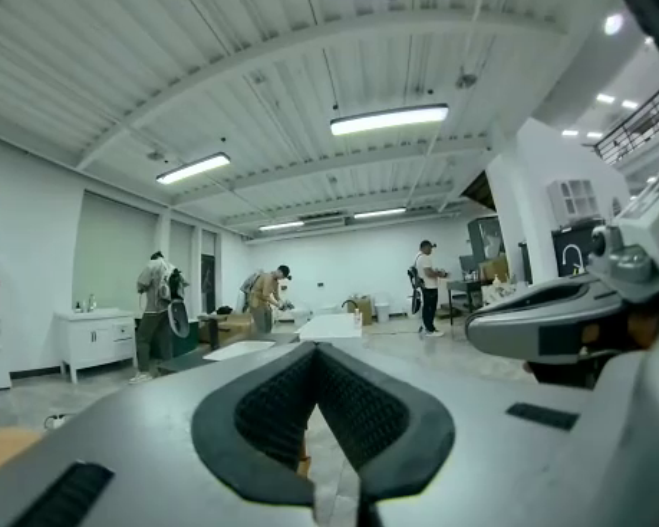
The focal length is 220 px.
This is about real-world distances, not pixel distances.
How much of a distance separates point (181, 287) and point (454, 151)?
407.5cm

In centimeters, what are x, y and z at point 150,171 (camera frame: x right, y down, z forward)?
(-271.5, -134.6, 248.5)

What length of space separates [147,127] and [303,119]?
5.871 ft

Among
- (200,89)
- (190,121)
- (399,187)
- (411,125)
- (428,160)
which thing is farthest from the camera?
(399,187)

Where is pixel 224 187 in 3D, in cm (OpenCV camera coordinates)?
(-170.3, -122.5, 315.3)

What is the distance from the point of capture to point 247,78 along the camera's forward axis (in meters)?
1.391

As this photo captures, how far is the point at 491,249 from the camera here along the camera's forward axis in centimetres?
370.5

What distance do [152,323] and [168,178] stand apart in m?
1.833

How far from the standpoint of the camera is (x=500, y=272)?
3.052 metres

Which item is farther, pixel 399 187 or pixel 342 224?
pixel 342 224

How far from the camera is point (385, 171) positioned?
3498 mm

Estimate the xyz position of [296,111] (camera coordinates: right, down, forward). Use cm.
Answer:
(-32.5, -157.8, 191.7)

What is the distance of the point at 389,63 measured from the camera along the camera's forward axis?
141.4 centimetres

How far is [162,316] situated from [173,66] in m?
2.606

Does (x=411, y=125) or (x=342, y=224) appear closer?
(x=411, y=125)

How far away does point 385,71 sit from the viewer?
149.3cm

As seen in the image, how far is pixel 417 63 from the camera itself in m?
1.400

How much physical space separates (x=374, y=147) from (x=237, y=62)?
2083 mm

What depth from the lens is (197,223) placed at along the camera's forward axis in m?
4.329

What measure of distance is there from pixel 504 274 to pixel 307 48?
3.643 meters

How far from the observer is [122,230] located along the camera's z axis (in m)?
2.624

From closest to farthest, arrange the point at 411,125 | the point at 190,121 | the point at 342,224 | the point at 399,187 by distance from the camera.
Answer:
the point at 190,121, the point at 411,125, the point at 399,187, the point at 342,224

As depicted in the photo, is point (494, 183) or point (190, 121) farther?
point (494, 183)
